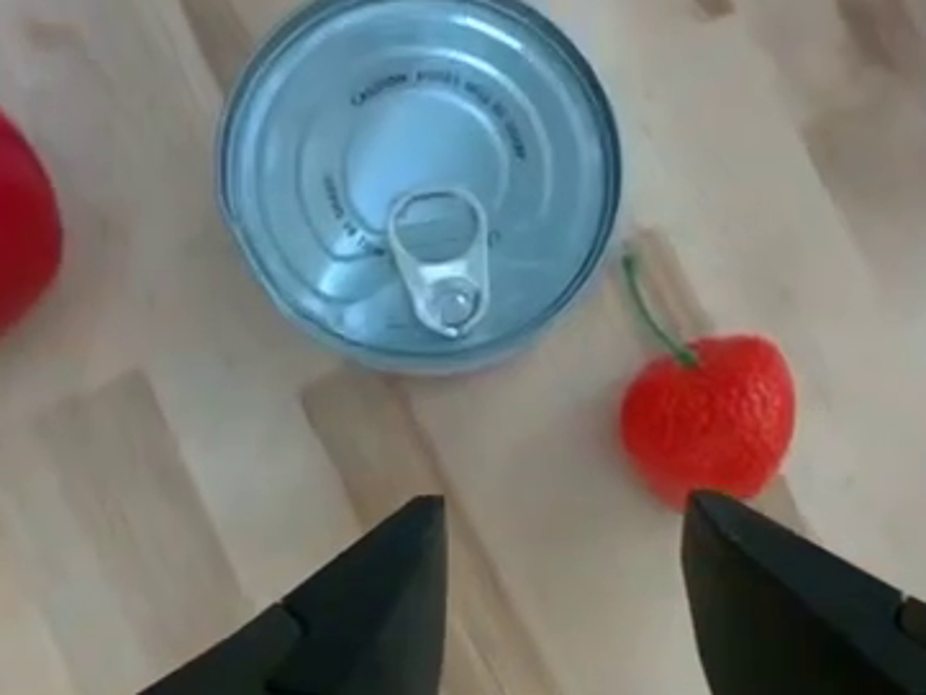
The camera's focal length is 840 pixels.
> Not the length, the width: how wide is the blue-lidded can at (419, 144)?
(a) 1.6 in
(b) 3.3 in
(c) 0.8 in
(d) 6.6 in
b
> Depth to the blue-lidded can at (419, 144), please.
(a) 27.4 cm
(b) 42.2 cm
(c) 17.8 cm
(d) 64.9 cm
c
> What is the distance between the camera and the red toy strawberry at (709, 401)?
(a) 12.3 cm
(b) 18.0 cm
b
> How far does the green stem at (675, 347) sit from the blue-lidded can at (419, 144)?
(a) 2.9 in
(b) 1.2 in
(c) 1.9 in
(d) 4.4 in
a
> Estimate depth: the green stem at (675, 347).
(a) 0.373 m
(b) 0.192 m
b
